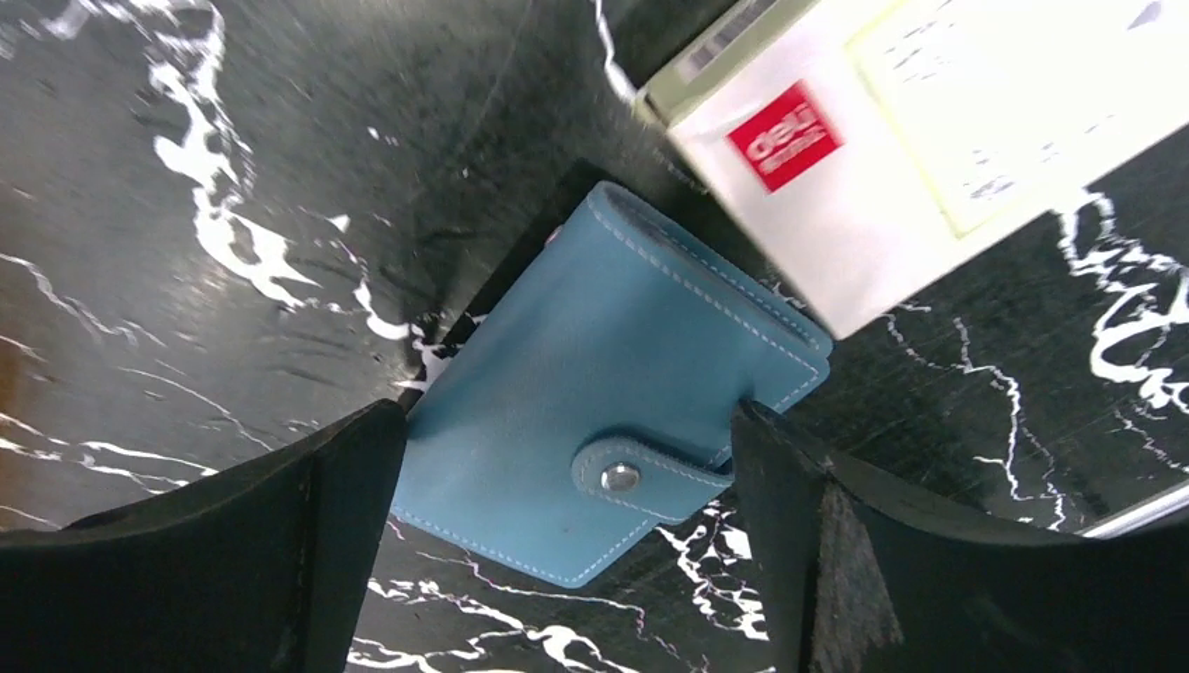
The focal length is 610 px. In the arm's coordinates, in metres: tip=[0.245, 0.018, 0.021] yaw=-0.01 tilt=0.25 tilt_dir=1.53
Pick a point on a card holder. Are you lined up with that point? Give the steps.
Card holder: pixel (567, 452)
Going straight down, the gripper lands at: (563, 414)
Gap right in the image ≈ 0.001 m
Gap up in the image ≈ -0.007 m
Image right, in the arm's axes = (cos(yaw), sin(yaw)) = (cos(-0.01), sin(-0.01)) = (1.000, -0.010)
Image up, in the arm's axes = (-sin(yaw), cos(yaw)) = (0.010, 1.000)
Move = gap right × image right + gap up × image up = 0.001 × (1.000, -0.010) + (-0.007) × (0.010, 1.000) = (0.001, -0.007) m
Target = tip + move = (0.245, 0.018) + (0.001, -0.007) = (0.246, 0.011) m
Length of the move = √(0.001² + (-0.007)²) = 0.007 m
Lined up (within 0.02 m)? 0.007 < 0.02, so yes
